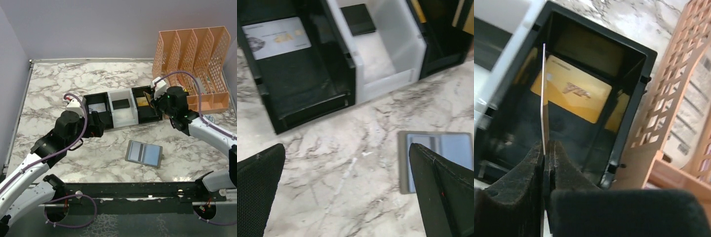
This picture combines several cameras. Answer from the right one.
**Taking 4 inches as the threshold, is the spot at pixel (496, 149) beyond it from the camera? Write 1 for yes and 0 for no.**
1

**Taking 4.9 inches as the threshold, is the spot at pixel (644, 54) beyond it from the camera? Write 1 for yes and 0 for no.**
1

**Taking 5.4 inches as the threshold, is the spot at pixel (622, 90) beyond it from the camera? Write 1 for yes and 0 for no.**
1

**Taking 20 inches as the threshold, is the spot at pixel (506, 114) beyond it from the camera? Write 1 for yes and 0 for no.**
0

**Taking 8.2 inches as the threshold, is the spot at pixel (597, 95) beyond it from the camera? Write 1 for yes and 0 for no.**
1

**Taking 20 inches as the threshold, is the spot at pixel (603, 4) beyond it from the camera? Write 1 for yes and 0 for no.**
0

